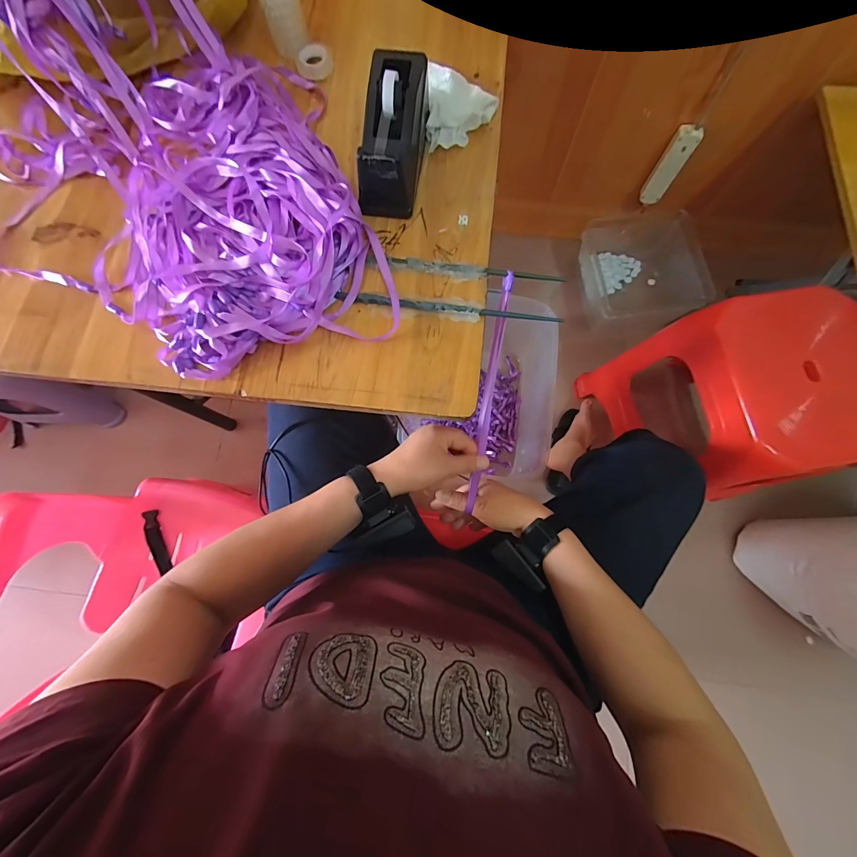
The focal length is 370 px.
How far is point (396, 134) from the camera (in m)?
0.359
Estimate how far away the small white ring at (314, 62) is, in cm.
45.8
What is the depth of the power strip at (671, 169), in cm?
94.3
